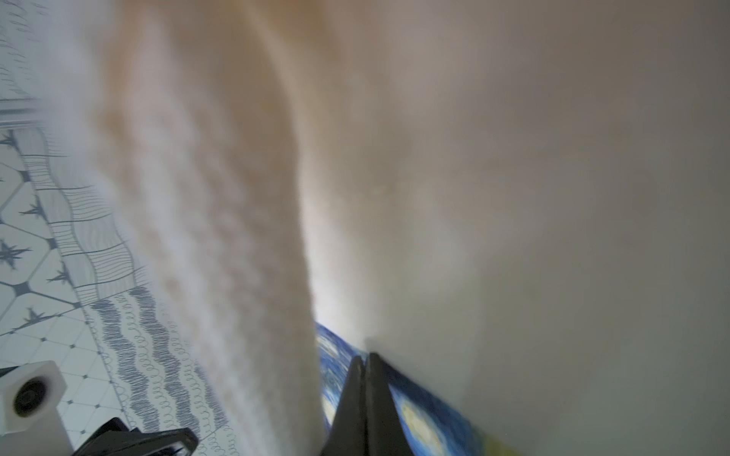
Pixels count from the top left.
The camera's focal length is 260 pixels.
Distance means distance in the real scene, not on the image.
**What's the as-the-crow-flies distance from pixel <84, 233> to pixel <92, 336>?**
roughly 18.3cm

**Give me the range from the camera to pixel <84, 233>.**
roughly 48.4cm

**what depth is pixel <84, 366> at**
roughly 47.4cm

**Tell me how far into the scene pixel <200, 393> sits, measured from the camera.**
roughly 57.6cm

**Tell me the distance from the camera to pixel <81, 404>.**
roughly 46.8cm

